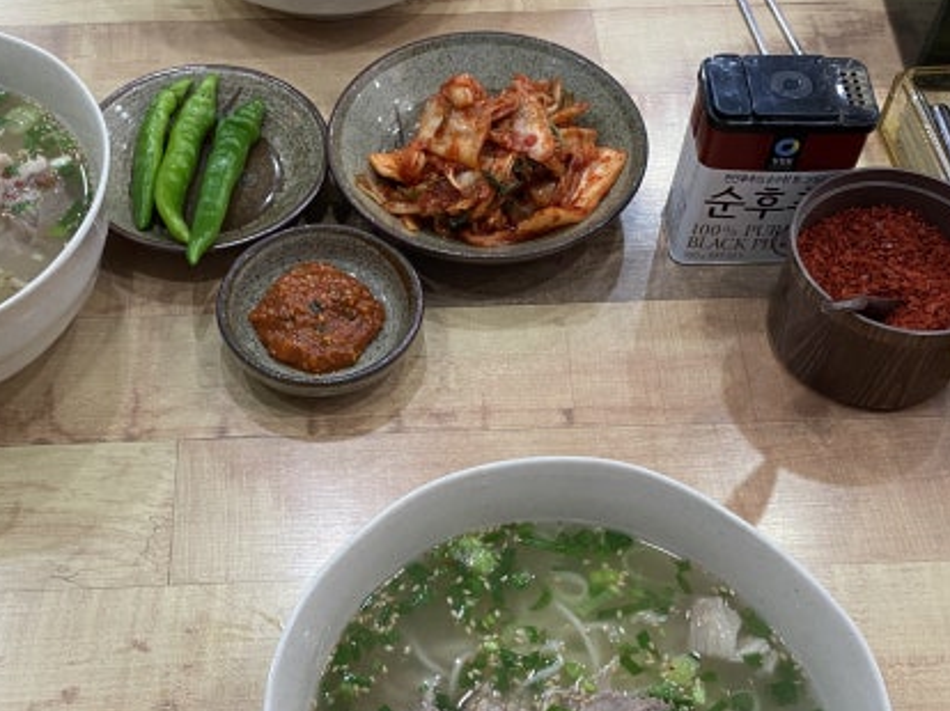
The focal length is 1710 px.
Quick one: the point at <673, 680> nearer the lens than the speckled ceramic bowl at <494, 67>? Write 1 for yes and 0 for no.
1
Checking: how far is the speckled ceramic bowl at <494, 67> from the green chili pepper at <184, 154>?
14.7 centimetres or so.
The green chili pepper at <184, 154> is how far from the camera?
Roughly 73.8 centimetres from the viewpoint.
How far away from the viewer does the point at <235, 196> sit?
Roughly 74.2 centimetres.
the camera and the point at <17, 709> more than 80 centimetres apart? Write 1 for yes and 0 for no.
0
